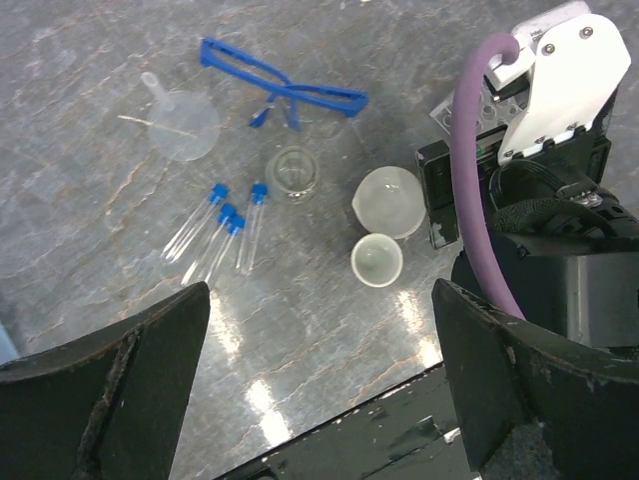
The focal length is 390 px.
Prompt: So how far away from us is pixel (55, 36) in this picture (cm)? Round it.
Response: It's roughly 34cm from the lens.

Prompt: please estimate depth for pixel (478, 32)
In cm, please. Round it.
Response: Estimated at 39cm.

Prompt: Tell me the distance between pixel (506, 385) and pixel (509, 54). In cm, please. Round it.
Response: Roughly 15cm.

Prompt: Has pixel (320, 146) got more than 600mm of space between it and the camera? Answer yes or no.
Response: No.

